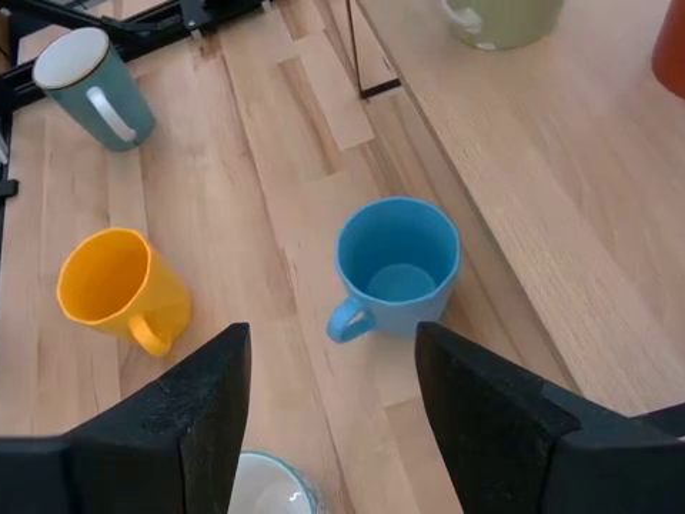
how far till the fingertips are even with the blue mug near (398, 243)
27.4 centimetres

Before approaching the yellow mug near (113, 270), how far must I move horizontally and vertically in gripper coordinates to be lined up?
left 17.9 centimetres / down 10.3 centimetres

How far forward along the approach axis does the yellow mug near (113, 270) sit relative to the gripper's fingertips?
30.5 centimetres

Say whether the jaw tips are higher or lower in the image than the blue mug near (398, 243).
lower

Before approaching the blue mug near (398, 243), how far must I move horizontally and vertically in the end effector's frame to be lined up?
right 7.7 centimetres / down 6.6 centimetres

